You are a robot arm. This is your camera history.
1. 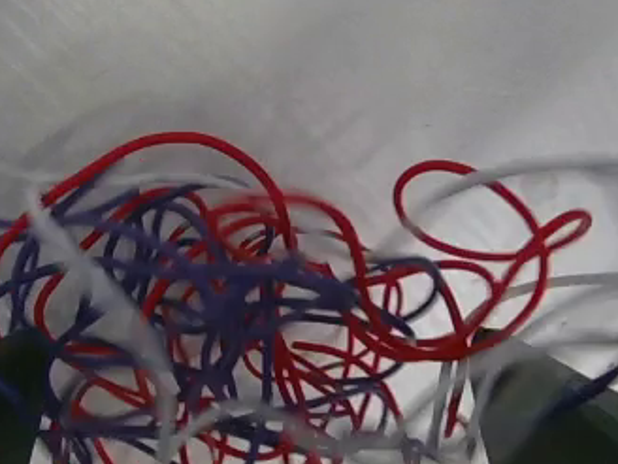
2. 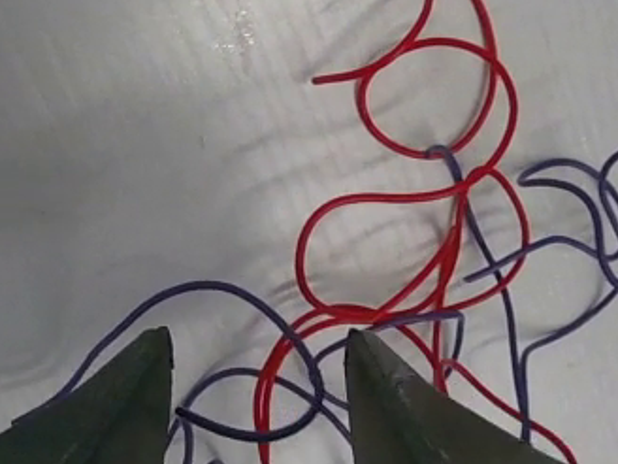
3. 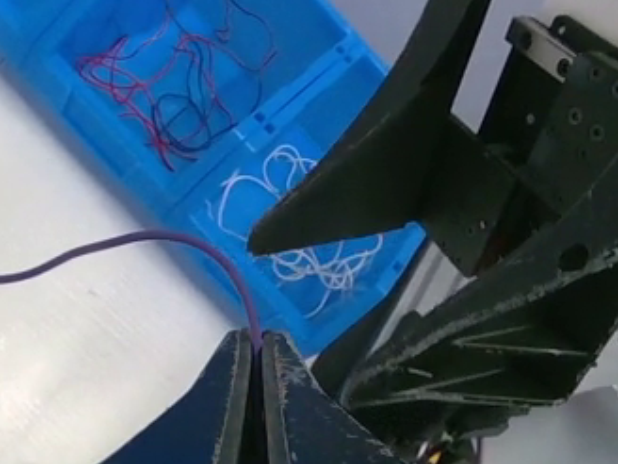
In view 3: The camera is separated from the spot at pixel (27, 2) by 23.5 inches.
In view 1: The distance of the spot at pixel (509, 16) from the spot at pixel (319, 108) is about 1.9 inches.
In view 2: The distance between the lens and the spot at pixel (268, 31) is 6.4 inches.
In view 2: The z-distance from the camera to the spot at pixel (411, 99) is 7.0 inches.
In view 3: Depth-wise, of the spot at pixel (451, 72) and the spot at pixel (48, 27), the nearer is the spot at pixel (451, 72).
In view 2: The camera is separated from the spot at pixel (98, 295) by 6.6 inches.
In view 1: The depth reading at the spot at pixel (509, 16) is 6.8 inches.
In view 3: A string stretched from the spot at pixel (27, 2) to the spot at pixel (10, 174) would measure 6.5 inches.
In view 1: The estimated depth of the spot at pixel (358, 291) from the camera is 7.2 inches.
